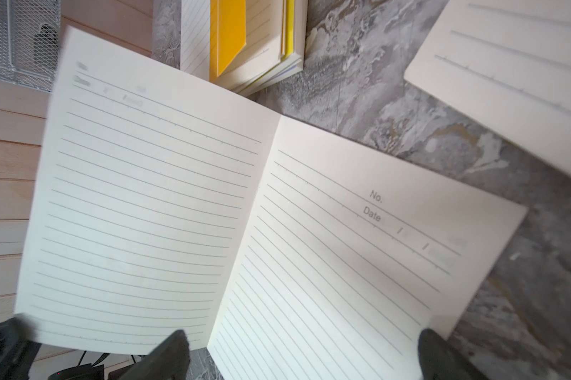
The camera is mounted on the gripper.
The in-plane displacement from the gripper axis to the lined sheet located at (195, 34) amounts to 94 mm left and 120 mm up.
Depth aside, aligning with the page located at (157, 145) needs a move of 96 mm left and 54 mm up.
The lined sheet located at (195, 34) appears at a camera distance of 199 mm.
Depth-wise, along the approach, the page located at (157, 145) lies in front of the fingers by 89 mm.
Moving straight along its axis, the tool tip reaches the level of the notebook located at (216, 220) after 94 mm.
